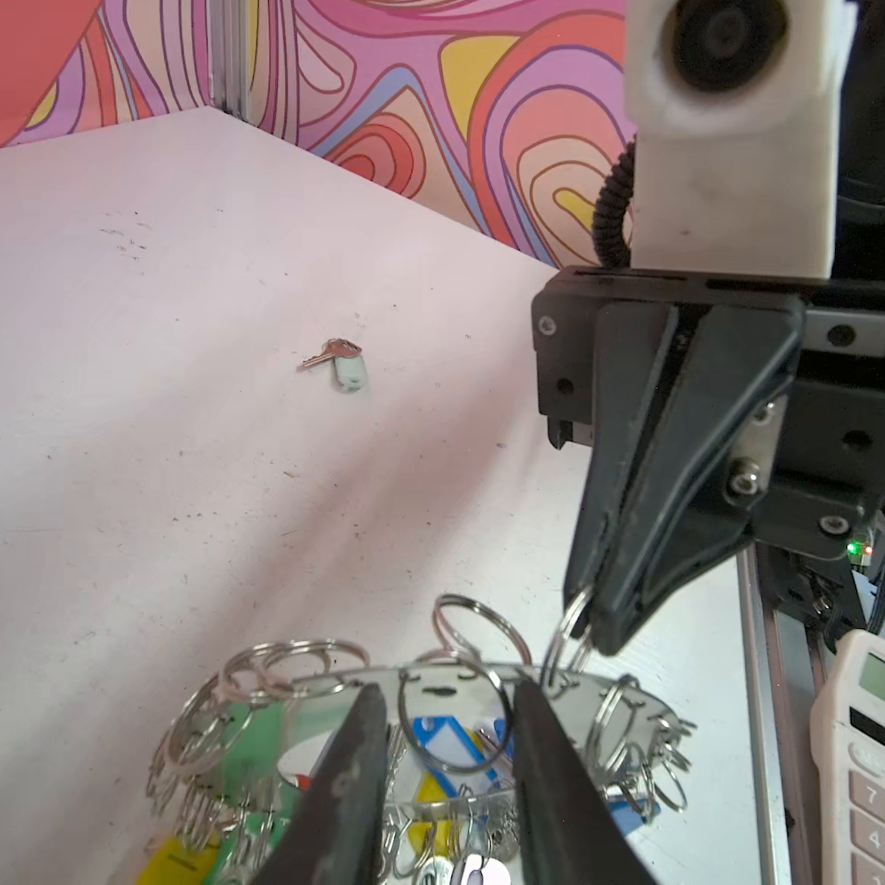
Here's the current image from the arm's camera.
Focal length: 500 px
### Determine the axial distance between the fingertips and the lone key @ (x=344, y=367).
30 cm.

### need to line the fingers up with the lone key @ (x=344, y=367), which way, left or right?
Left.

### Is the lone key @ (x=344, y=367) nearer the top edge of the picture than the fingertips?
Yes.

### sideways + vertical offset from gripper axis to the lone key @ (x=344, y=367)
8 cm to the left, then 4 cm down.

